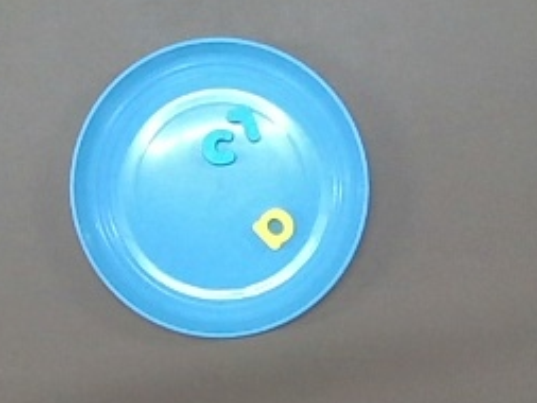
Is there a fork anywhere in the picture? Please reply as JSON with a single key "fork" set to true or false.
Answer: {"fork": false}
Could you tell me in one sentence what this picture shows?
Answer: A round blue plate on a grey-brown surface holds two small teal letter-like pieces and one yellow one.
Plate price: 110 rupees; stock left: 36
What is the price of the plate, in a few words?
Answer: 110 rupees
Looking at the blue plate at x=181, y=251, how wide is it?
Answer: 20.0 centimetres.
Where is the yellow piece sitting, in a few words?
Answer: On the blue plate
